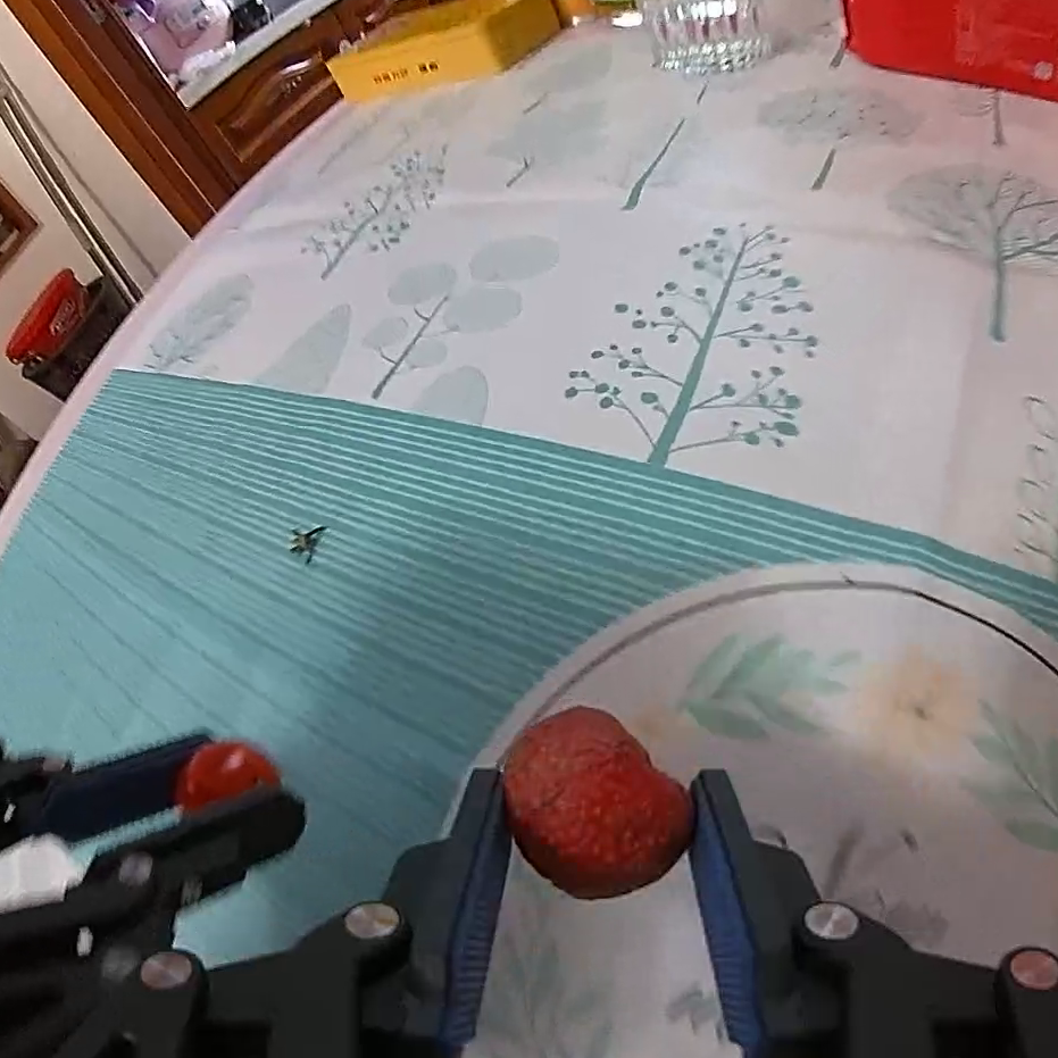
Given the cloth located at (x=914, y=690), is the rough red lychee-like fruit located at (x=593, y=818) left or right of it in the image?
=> Left
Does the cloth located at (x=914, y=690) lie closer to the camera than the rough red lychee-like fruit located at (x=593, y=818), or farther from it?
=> Farther
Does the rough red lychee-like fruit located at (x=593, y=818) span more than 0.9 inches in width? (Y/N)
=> Y
